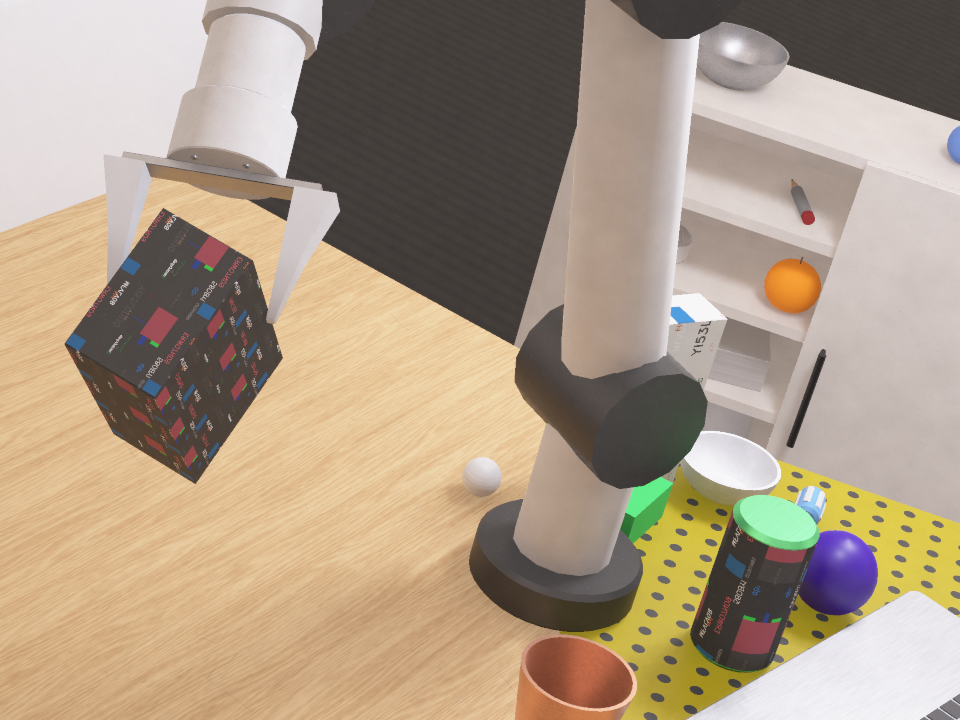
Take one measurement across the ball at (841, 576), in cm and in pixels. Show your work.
Actual span ≈ 6.4 cm
Edge pixels: (828, 614), (856, 536)
Span in the image = √((856 - 828)² + (614 - 536)²) = 83 px
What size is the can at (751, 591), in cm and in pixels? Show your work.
Actual span ≈ 13.4 cm
Edge pixels: (724, 668), (784, 499)
Span in the image = √((784 - 724)² + (668 - 499)²) = 179 px
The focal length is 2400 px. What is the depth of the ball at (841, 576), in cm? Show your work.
Depth = focal length × actual span / span in the image = 2400 × 6.4 / 83 = 185.1 cm
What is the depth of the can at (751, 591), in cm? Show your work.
Depth = focal length × actual span / span in the image = 2400 × 13.4 / 179 = 179.7 cm
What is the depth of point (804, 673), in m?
1.792
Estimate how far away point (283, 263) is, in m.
1.505
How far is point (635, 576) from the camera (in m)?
1.808
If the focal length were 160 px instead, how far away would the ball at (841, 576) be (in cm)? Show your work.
Depth = focal length × actual span / span in the image = 160 × 6.4 / 83 = 12.3 cm
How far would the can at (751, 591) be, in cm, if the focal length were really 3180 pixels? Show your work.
Depth = focal length × actual span / span in the image = 3180 × 13.4 / 179 = 238.1 cm
